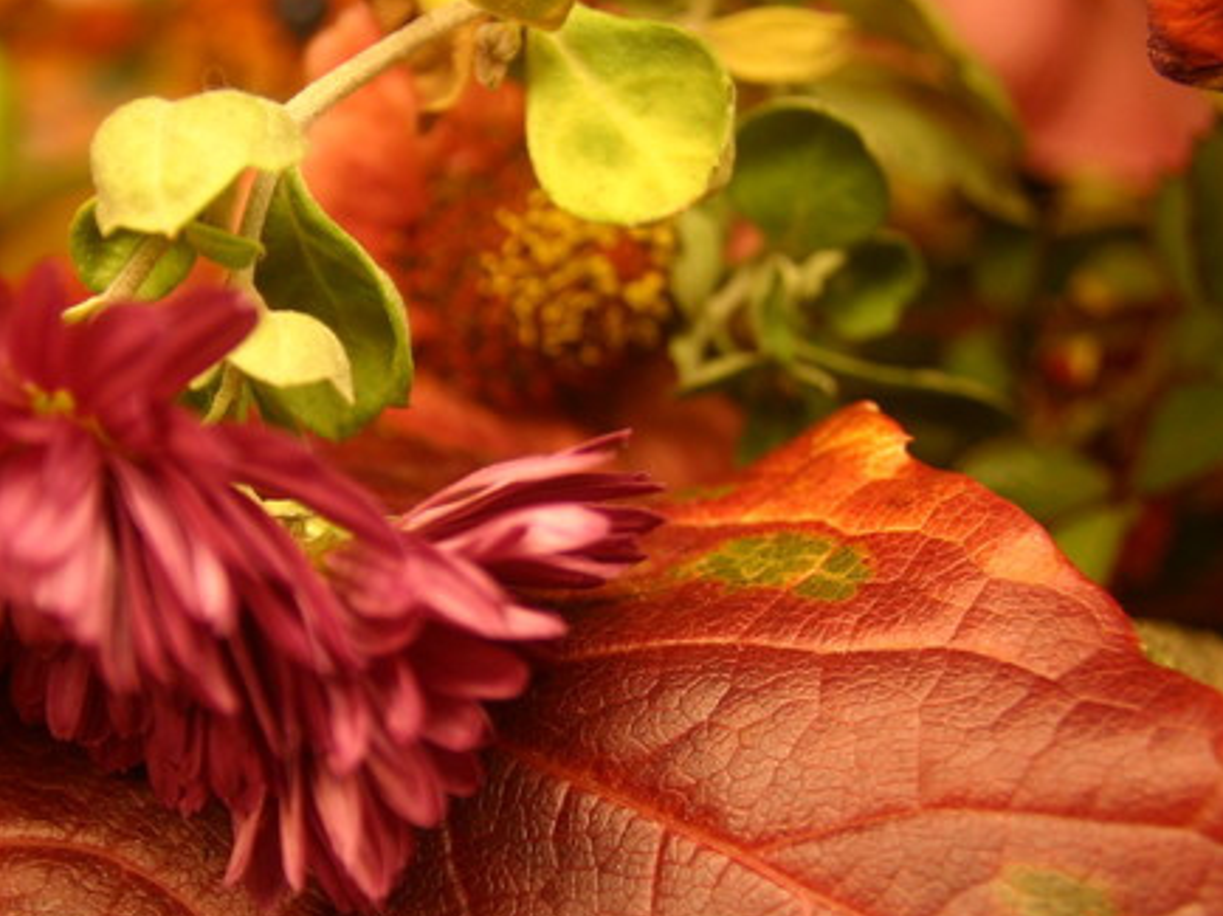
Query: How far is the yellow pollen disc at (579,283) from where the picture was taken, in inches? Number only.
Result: 5.8
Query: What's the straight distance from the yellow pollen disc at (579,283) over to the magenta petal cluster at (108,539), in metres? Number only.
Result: 0.048
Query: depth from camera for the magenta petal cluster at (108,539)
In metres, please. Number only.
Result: 0.108
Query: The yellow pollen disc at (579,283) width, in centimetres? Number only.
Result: 1.2
